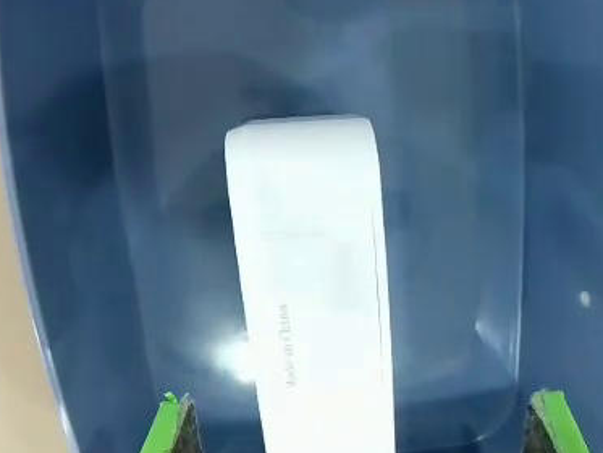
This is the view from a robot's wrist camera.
The range from the camera to the spot at x=99, y=123 is twenty-three centimetres.
The distance between the lens and the spot at x=215, y=159 is twenty-five centimetres.
From the lens, the spot at x=489, y=296 is about twenty-six centimetres away.
The spot at x=409, y=41 and the spot at x=489, y=296 sit about twelve centimetres from each other.
The 3D distance between the spot at x=443, y=292 and the spot at x=99, y=123 comes to seventeen centimetres.
